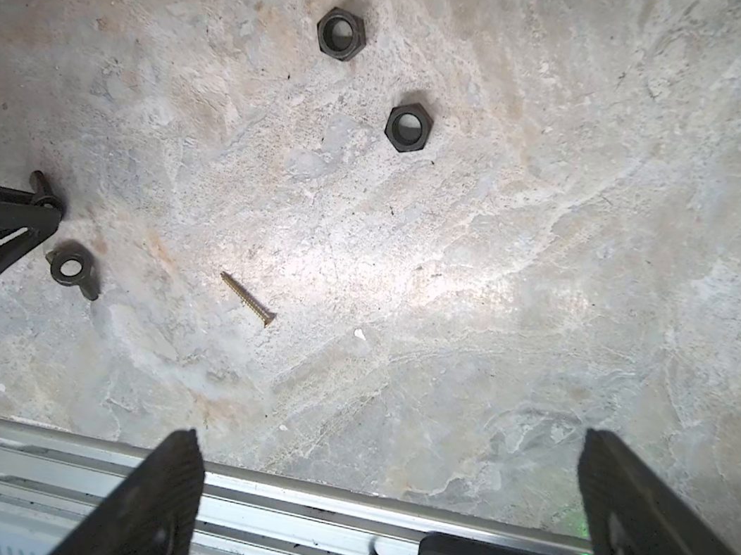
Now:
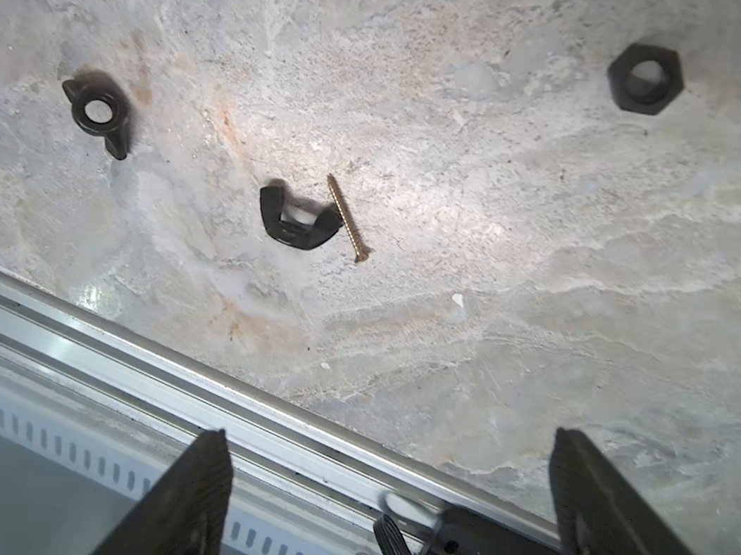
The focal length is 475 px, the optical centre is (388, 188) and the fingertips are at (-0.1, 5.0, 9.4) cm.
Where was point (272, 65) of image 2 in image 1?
[178, 197]
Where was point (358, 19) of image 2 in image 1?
[223, 148]
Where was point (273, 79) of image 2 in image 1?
[182, 207]
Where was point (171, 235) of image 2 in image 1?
[143, 350]
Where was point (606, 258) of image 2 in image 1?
[449, 264]
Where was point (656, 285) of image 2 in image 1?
[493, 274]
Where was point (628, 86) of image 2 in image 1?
[402, 136]
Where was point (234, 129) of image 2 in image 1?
[166, 252]
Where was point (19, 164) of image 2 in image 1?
[28, 328]
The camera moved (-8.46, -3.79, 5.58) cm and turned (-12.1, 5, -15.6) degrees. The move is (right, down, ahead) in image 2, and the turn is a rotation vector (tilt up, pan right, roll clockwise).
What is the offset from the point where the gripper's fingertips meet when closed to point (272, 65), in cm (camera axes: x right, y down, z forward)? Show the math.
In image 1: (178, 197)
Lens distortion: small
Corrected for the turn = (178, 197) rotated by (12.1, -5, 15.6) degrees = (139, 27)
Parallax in x = 139 - 272 = -133 px
Pixels from centre = 139 - 388 = -249 px
Depth = (focal length * move right - pixels from centre * move ahead) / parallax = (475 * (-8.46) - (-249) * 5.58) / (-133) = (-4018.5 - (-1389.42)) / (-133) = -2629.08 / (-133) = 19.8 cm
Right of the camera: about -4.8 cm
Down from the camera: about -4.8 cm
Offset = (right, down, depth) - fingertips = (-4.8, -4.8, 19.8) - (-0.1, 5.0, 9.4) = (-4.7, -9.8, 10.4) cm
Would closing now pinch that exact spot? no
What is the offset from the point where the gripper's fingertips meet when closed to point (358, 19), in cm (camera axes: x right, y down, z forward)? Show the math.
In image 1: (223, 148)
Lens distortion: small
Corrected for the turn = (223, 148) rotated by (12.1, -5, 15.6) degrees = (198, -12)
Parallax in x = 198 - 358 = -160 px
Pixels from centre = 198 - 388 = -190 px
Depth = (focal length * move right - pixels from centre * move ahead) / parallax = (475 * (-8.46) - (-190) * 5.58) / (-160) = (-4018.5 - (-1060.2)) / (-160) = -2958.3 / (-160) = 18.5 cm
Right of the camera: about -1.2 cm
Down from the camera: about -6.2 cm
Offset = (right, down, depth) - fingertips = (-1.2, -6.2, 18.5) - (-0.1, 5.0, 9.4) = (-1.1, -11.2, 9.1) cm
Would closing now pinch that exact spot? no
